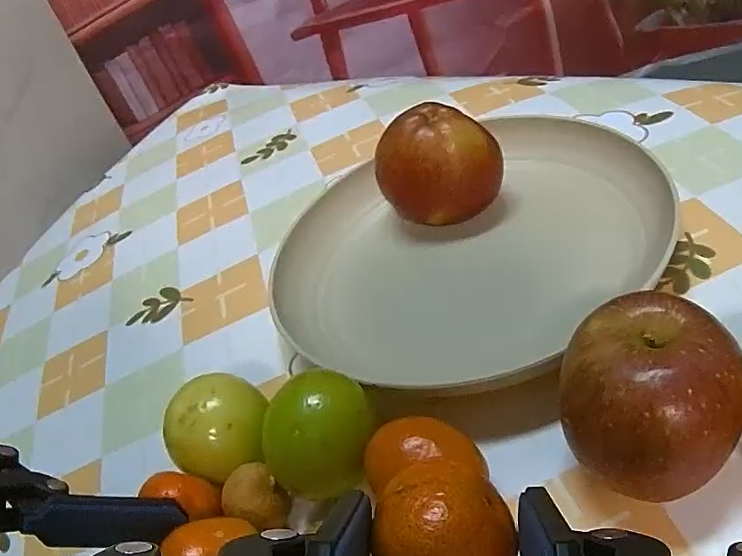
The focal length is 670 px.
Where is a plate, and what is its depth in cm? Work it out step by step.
Position in the image: (334, 298)
Edges: (278, 328), (676, 192)
Size in pixels = √((676 − 278)² + (328 − 192)²) = 421 px
Physical size ≈ 19.4 cm
Depth = focal length × physical size / size in pixels = 670 × 19.4 / 421 = 30.9 cm
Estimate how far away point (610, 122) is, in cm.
39.1
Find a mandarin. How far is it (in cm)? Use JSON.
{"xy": [445, 538], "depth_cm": 12.9}
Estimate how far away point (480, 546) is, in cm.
13.1
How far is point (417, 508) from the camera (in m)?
0.132
